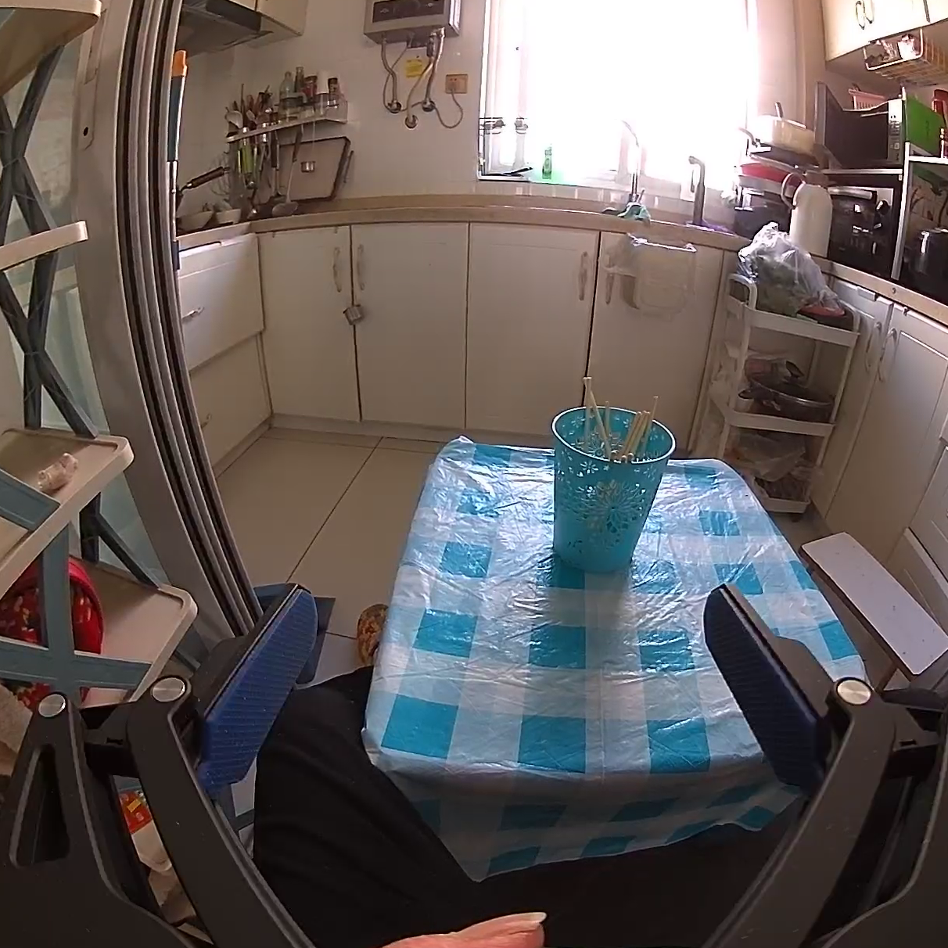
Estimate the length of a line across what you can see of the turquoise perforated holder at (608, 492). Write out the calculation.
Actual span ≈ 10.8 cm
Edge pixels: (554, 483), (653, 502)
Span in the image = sqrt((653 - 554)^2 + (502 - 483)^2) = 101 px
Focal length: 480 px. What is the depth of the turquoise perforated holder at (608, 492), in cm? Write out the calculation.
Depth = focal length * actual span / span in the image = 480 * 10.8 / 101 = 51.3 cm
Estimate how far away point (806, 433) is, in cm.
117.9
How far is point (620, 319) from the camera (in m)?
1.34
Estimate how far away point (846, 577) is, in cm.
73.8
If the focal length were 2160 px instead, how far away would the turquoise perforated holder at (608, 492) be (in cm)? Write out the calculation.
Depth = focal length * actual span / span in the image = 2160 * 10.8 / 101 = 231.0 cm
